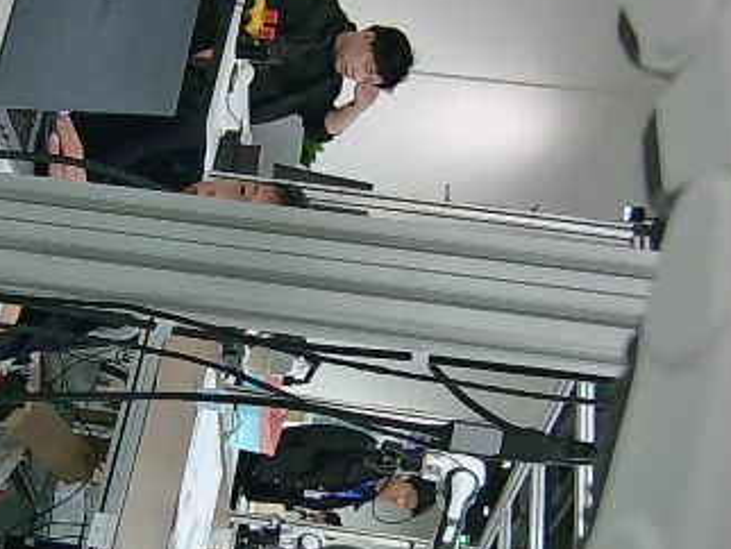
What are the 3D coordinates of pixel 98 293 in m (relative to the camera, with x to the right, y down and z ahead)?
(-0.132, 0.009, 0.515)

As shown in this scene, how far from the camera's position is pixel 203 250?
1.711ft

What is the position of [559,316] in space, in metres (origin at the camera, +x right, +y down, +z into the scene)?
(0.093, 0.021, 0.521)

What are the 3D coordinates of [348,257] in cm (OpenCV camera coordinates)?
(-0.9, -0.8, 52.5)

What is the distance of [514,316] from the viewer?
518mm

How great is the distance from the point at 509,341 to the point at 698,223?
1.410 feet

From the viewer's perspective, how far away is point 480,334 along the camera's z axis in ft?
1.688

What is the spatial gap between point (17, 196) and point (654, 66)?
0.473 meters

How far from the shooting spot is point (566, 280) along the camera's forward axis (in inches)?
20.78

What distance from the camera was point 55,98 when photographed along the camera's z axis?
1.187 metres

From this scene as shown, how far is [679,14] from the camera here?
0.104 m

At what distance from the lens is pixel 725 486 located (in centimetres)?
7.7

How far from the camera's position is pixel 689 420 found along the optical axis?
8.1cm

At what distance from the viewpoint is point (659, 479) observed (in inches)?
3.18
